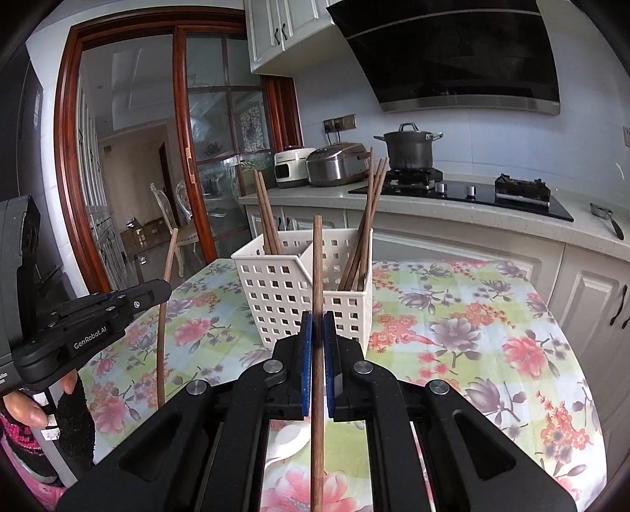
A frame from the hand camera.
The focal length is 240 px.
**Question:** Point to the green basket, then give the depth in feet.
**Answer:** I can't answer that: there isn't a green basket in the photo.

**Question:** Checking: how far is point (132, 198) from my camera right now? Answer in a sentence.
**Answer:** It's about 13.9 feet away.

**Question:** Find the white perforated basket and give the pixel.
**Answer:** (283, 292)

